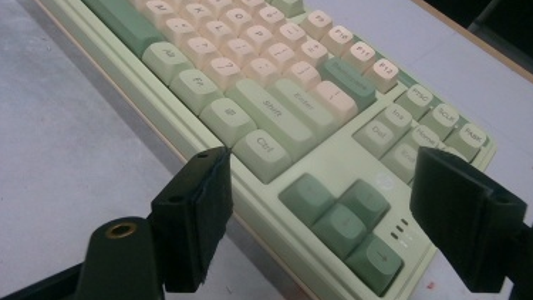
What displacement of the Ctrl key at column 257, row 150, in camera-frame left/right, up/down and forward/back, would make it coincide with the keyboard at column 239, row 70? Left: 1.3 cm; up: 4.2 cm; forward: 2.5 cm.
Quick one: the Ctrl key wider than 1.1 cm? Yes.
